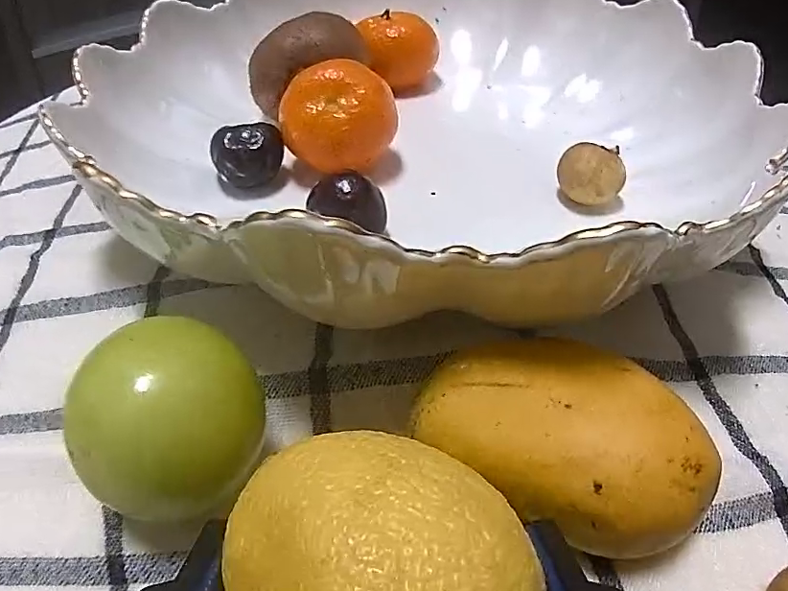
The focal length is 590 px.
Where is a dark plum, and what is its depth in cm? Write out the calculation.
Position in the image: (351, 198)
Edges: (315, 185), (386, 209)
Size in pixels = sqrt((386 - 315)**2 + (209 - 185)**2) = 75 px
True size ~ 2.5 cm
Depth = focal length * true size / size in pixels = 590 * 2.5 / 75 = 19.7 cm
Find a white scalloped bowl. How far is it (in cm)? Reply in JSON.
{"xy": [543, 63], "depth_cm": 27.6}
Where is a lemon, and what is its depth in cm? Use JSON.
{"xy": [383, 579], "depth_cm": 8.0}
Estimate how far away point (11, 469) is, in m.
0.15
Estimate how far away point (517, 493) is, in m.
0.12
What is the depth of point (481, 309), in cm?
13.9
